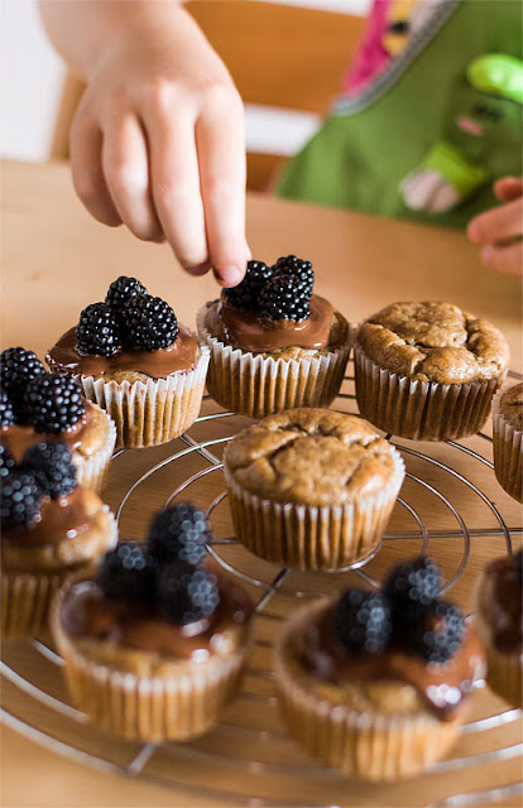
Estimate how far from the lens the paper muffin liner at (149,695) is. Report lengths in mm.
449 millimeters
Estimate how far from the lens the chocolate glaze at (149,620) is. Report lengths in mm.
451 millimeters
Estimate how far from the lens the chocolate frosted muffin at (156,635) is. Report lengths in mm.
448 millimeters
Estimate how far from the lens the cluster of blackberries at (402,615) is. Report lengths in mm.
451 millimeters
Estimate how far from the lens the brown baked crust at (310,457) is. Report lengths in mm.
550 millimeters
Estimate how far from the lens the surface at (162,179) is. Report lengths in mm.
602 millimeters
depth of the blackberry at (363,621)
Report lengths in mm.
437 millimeters
